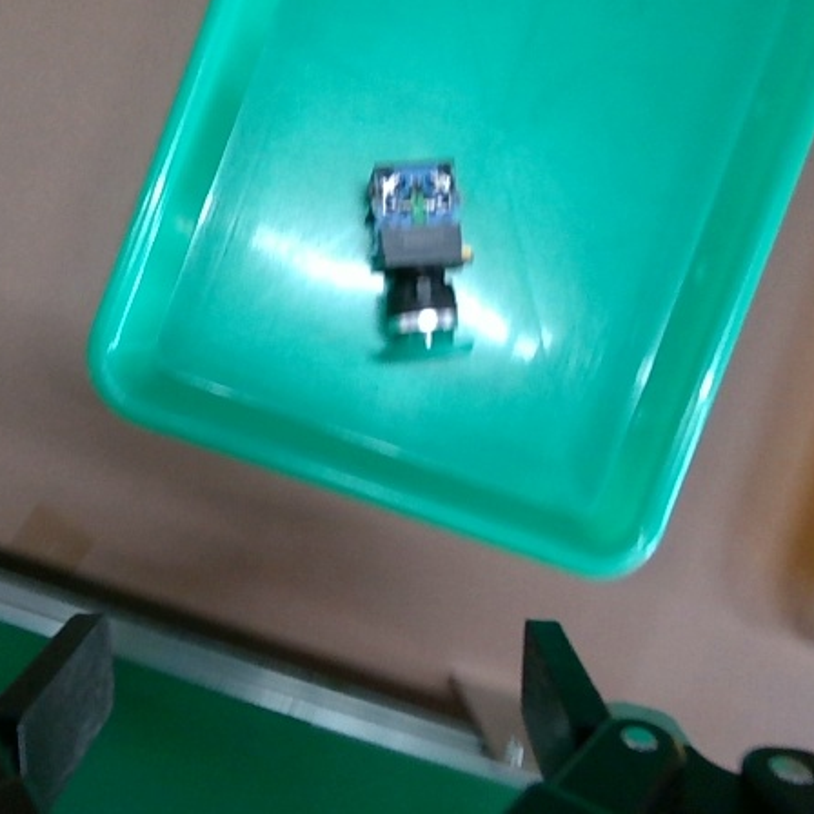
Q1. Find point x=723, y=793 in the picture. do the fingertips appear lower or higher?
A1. higher

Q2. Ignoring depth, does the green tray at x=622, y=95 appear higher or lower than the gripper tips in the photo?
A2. higher

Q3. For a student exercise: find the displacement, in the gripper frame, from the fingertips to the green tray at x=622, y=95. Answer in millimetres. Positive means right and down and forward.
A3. (125, -169, 169)

